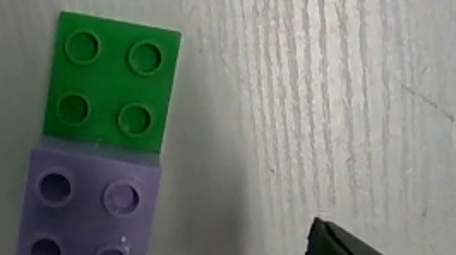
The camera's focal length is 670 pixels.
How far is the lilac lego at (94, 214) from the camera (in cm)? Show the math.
Physical size ≈ 3.1 cm
Opposite edges: (24, 203), (151, 223)
Apparent size = √((151 − 24)² + (223 − 203)²) = 129 px
Depth = focal length × physical size ÷ apparent size = 670 × 3.1 ÷ 129 = 16.1 cm
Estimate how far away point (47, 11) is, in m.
0.178
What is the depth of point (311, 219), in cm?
19.2
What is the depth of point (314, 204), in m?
0.191
